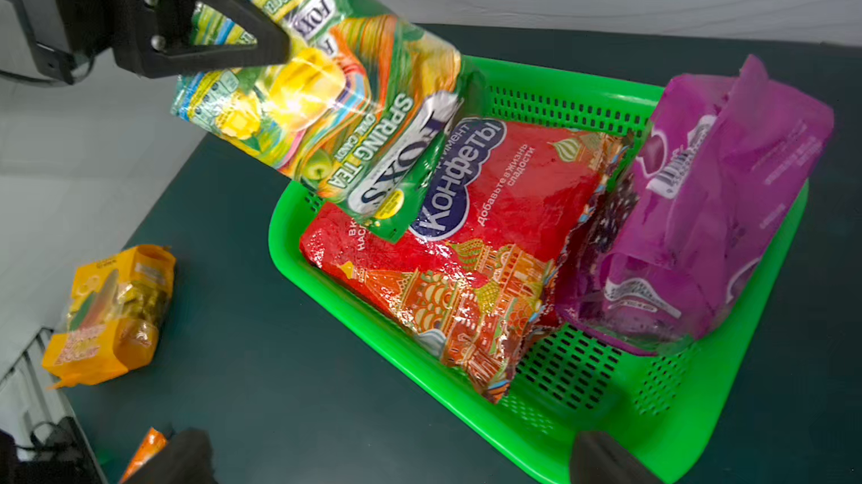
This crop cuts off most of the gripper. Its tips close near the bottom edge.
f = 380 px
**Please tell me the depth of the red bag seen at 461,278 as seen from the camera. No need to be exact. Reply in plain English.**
Along the camera's viewing axis, the red bag seen at 461,278 is 31 centimeters out.

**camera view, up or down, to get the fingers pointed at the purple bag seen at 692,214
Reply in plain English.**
To line up on the purple bag seen at 692,214, the camera view shows the gripper should go up.

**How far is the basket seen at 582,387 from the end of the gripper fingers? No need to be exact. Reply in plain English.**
The separation between the fingertips and the basket seen at 582,387 measures 28 centimeters.

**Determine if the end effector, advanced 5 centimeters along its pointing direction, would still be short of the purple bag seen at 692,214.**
yes

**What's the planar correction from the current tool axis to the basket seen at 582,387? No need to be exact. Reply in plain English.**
Aligning the claw with the basket seen at 582,387 in the gripper's frame takes 16 centimeters to the right and 15 centimeters down.

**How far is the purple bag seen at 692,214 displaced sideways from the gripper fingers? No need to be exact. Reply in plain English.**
The lateral shift required before the jaws line up with the purple bag seen at 692,214 is 15 centimeters to the right.

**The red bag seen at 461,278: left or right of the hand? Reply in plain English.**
With respect to the fingers, the red bag seen at 461,278 is located on the right.

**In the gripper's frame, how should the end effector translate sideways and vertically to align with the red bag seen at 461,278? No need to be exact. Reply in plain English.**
In the tool frame, pointing the fingers straight at the red bag seen at 461,278 calls for a shift of 6 centimeters to the right and 8 centimeters down.

